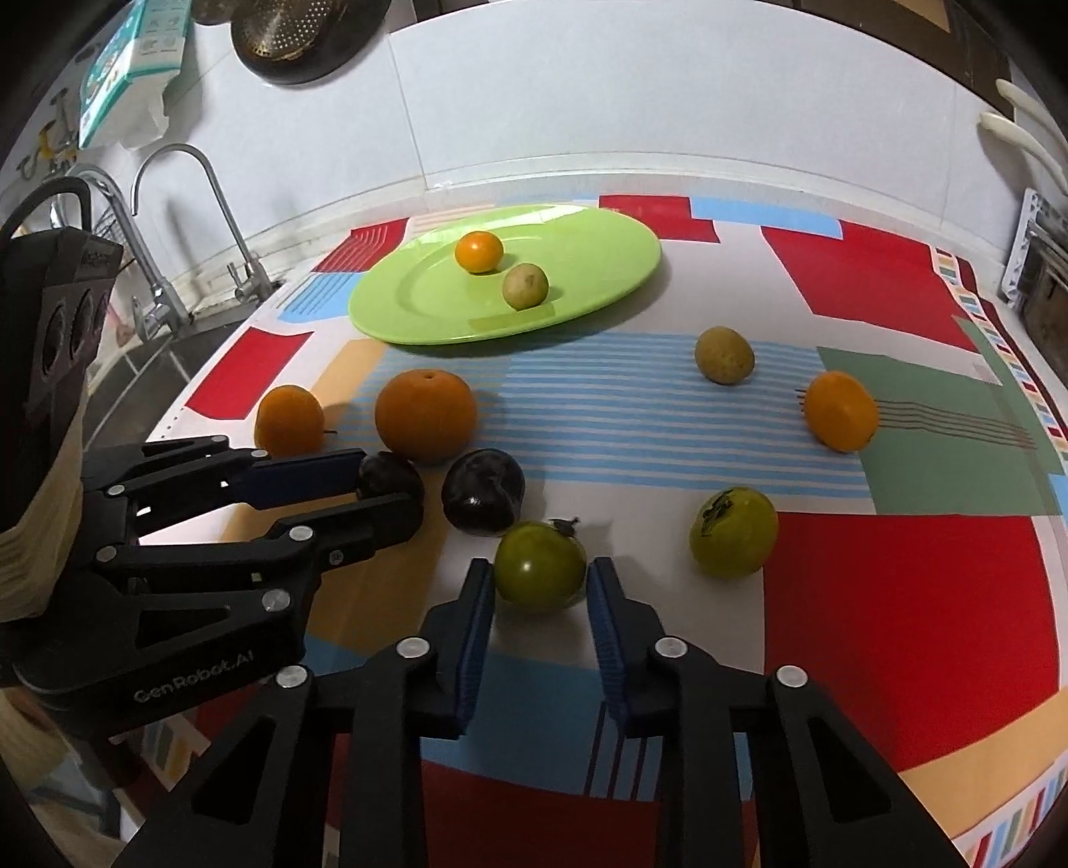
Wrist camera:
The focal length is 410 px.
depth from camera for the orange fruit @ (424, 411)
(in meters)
0.146 m
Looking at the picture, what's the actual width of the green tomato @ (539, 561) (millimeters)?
26 mm
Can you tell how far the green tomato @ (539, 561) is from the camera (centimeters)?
10.8 cm
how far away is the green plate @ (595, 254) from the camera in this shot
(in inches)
10.2 in
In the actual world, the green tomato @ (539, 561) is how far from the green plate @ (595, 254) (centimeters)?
23.0 cm
